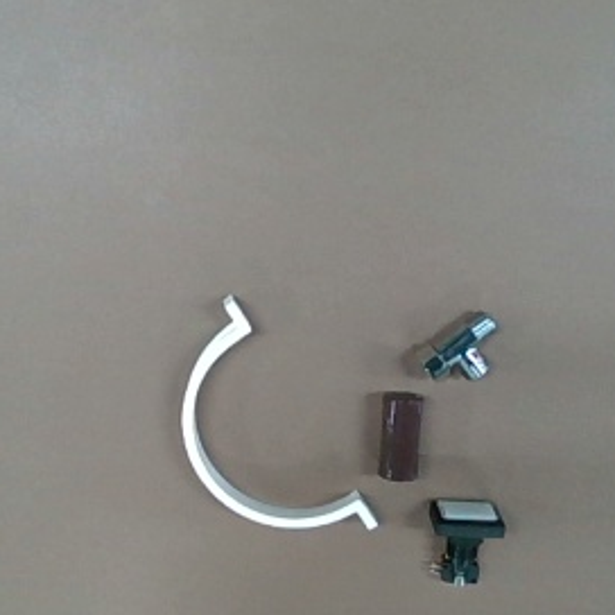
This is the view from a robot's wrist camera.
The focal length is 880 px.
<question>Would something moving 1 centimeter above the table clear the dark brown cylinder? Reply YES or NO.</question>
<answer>NO</answer>
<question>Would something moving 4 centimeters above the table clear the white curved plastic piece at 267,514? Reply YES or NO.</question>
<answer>YES</answer>
